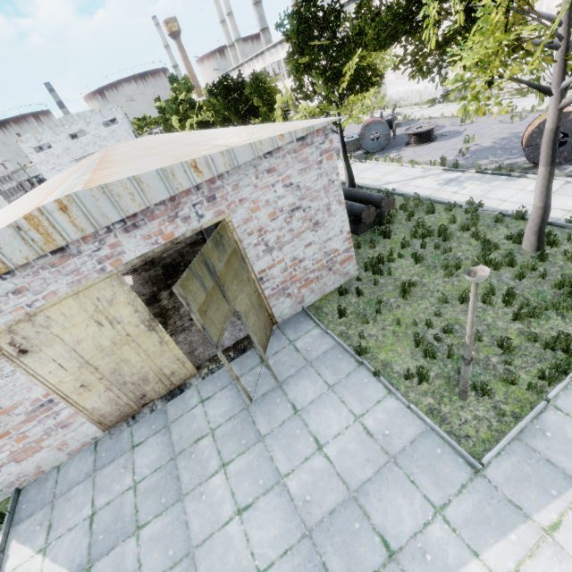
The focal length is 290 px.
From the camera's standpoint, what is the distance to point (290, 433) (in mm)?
6512

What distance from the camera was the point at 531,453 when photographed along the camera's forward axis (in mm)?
4957

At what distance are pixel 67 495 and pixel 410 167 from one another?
775 inches

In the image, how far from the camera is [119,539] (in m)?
5.86

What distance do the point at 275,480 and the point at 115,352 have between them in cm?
489

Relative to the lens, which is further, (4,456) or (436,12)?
(4,456)

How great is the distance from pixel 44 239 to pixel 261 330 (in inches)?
210

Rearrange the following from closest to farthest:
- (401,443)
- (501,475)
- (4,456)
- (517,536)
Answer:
(517,536) → (501,475) → (401,443) → (4,456)

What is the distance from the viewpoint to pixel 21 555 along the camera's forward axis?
6.19 m

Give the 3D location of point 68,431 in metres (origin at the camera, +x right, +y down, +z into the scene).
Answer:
(-5.70, 3.80, 7.48)

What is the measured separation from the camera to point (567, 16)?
18.7 feet

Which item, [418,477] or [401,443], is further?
[401,443]

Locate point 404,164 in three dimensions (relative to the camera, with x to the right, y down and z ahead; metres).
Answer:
(6.97, -7.13, 16.83)

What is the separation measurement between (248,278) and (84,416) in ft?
18.4

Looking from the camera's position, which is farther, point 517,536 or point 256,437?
point 256,437

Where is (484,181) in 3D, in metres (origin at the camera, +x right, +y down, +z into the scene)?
(8.79, -4.60, 12.65)

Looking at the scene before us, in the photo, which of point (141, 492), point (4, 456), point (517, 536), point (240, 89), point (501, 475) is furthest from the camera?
point (240, 89)

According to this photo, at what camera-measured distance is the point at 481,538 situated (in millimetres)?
4355

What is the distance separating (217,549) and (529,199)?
46.4 ft

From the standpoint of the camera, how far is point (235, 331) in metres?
9.70

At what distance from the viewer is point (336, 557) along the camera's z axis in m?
4.68

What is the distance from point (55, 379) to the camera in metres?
6.80

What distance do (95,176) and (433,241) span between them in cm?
1067
